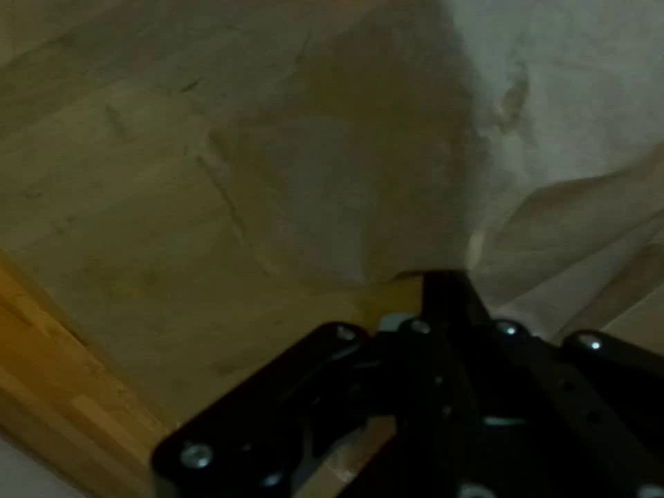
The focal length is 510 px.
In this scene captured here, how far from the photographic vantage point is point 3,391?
1109 mm

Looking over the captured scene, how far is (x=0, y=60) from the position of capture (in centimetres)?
20.1

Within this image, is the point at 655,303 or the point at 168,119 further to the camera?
the point at 655,303

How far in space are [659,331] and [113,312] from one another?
0.335 m

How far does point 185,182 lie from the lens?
237mm

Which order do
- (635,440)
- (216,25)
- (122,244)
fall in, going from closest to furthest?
(635,440)
(216,25)
(122,244)

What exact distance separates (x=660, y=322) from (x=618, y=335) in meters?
0.029

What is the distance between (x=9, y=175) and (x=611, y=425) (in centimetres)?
24.4

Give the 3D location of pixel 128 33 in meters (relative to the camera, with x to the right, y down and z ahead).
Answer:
(-0.079, -0.084, 0.201)

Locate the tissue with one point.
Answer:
(592,104)

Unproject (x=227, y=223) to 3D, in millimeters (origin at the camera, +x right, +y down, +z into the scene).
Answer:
(-51, -13, 251)

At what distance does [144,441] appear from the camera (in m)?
1.248

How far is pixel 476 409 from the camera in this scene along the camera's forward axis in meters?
0.090

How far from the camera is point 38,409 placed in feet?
3.754

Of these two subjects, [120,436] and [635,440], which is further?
[120,436]

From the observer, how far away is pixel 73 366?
1089 mm

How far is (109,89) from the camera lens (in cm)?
21.1

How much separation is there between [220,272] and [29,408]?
1117 millimetres

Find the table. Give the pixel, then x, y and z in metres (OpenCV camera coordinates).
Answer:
(108, 228), at (-0.106, -0.010, 0.245)
